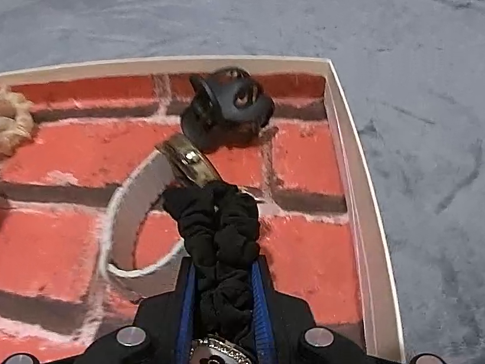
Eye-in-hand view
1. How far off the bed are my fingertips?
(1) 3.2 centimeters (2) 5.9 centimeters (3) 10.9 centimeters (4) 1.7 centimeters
1
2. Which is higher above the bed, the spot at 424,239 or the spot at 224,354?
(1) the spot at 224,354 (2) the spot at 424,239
1
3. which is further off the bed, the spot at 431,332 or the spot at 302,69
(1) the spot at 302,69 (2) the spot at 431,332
1
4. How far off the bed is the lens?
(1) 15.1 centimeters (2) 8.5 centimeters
1
